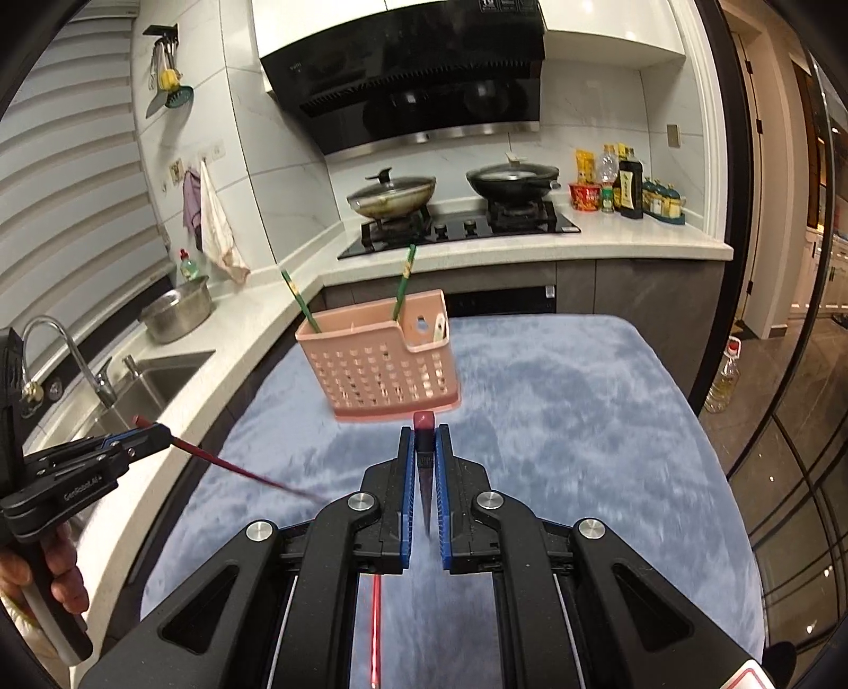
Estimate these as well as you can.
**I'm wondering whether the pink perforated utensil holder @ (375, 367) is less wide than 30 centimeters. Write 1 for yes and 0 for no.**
1

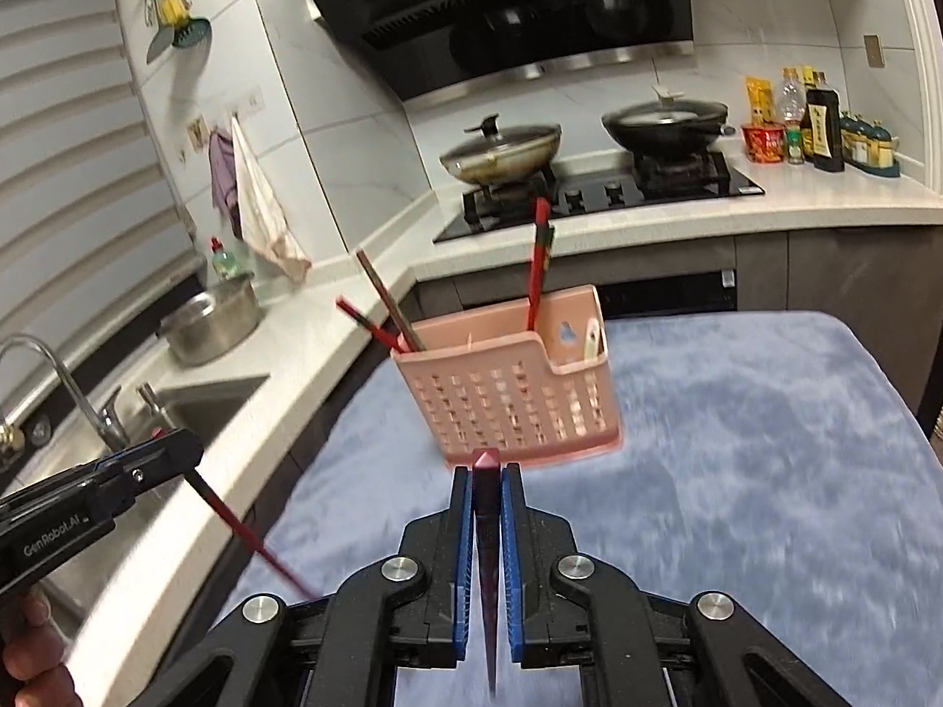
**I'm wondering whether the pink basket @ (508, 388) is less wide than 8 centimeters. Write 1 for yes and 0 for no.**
0

